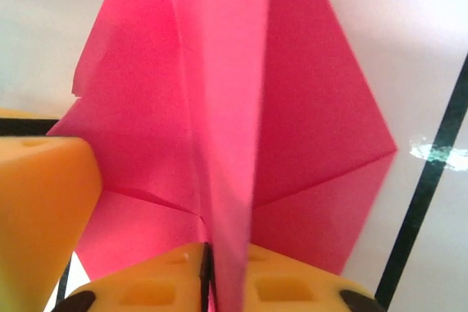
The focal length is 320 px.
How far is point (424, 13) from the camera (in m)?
0.074
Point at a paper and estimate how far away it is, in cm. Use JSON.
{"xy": [184, 42], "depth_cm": 8.8}
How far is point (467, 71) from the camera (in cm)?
7.2
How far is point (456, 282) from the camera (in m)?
0.076
